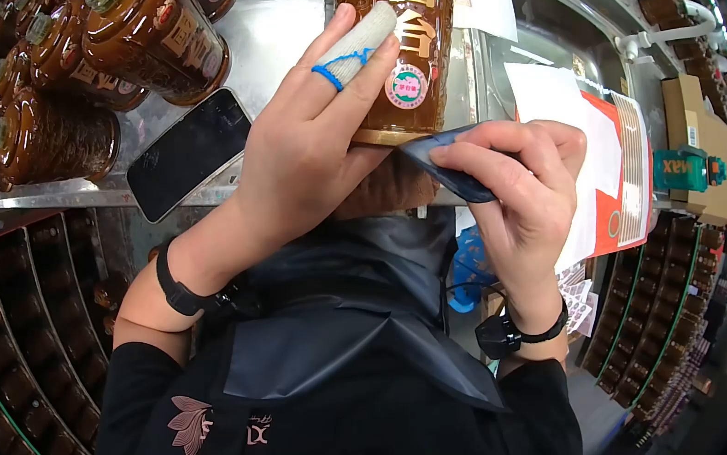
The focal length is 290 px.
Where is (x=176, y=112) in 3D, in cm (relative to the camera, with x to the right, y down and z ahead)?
(-20.2, -12.0, 23.8)

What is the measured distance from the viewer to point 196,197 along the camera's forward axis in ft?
0.837

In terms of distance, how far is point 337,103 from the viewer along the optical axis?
13.9 cm

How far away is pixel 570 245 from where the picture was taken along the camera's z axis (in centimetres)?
34.9

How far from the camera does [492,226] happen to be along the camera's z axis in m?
0.165

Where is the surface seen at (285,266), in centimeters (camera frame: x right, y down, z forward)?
(-9.1, 4.6, 32.1)

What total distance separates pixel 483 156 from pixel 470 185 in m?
0.018

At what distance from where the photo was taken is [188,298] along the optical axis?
21.0 centimetres

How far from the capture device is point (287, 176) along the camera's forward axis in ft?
0.482

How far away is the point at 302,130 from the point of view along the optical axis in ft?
0.449

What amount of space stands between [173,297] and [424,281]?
0.996 ft

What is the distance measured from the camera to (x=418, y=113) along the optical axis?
18.3 centimetres

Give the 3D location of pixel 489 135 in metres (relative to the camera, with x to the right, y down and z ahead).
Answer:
(0.071, -0.051, 0.142)

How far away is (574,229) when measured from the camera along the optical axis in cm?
34.7
